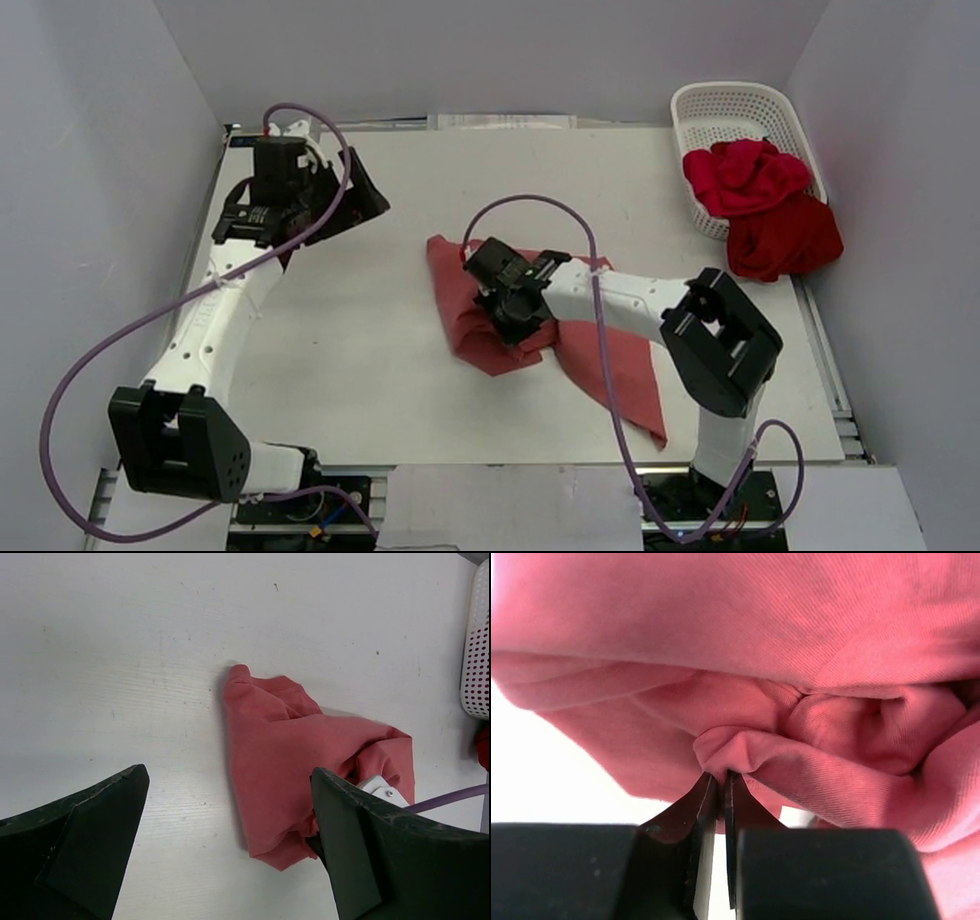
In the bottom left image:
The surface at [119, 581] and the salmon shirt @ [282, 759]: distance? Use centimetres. About 26.4 centimetres.
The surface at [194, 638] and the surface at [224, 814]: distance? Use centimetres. About 21.7 centimetres.
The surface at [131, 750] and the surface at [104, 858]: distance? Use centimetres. About 23.4 centimetres.
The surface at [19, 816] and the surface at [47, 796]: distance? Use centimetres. About 24.7 centimetres.
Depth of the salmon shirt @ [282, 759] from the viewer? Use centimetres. I'd say 36.5 centimetres.
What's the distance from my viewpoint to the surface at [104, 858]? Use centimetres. It's about 10.5 centimetres away.
